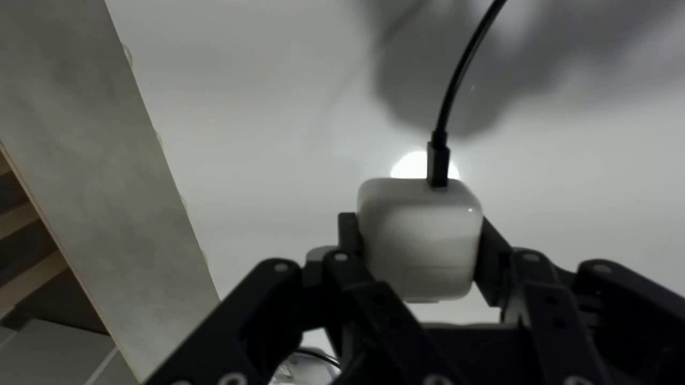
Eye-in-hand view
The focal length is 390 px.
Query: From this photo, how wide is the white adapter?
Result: About 42 millimetres.
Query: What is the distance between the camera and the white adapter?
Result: It's about 139 millimetres away.
